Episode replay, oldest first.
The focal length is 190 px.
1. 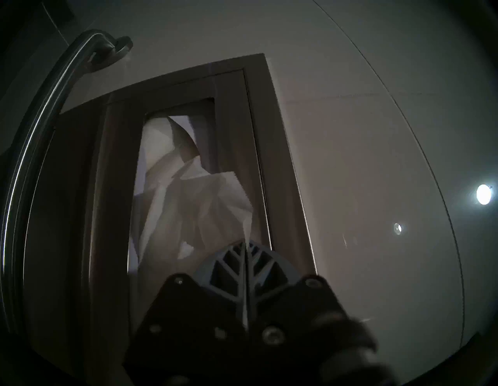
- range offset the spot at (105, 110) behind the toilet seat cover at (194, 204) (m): 0.06
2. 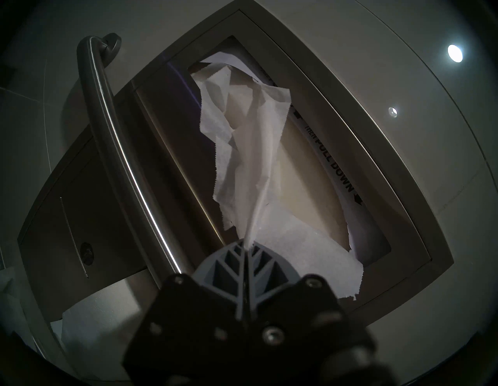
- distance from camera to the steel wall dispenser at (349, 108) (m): 0.19
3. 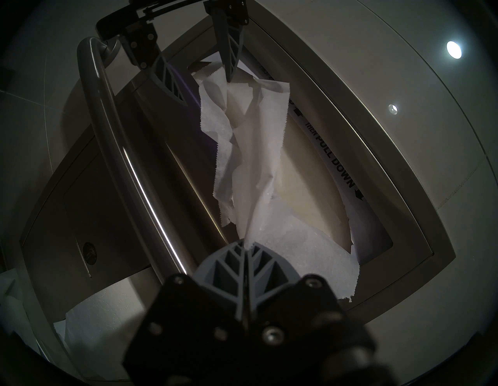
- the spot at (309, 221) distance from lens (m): 0.20
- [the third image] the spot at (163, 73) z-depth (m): 0.16
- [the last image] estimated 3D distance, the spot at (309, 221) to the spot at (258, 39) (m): 0.23
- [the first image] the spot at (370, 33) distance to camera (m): 0.21
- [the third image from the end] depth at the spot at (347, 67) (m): 0.19
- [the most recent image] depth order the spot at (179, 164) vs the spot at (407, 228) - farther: spot at (179, 164)
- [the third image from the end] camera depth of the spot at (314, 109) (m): 0.17
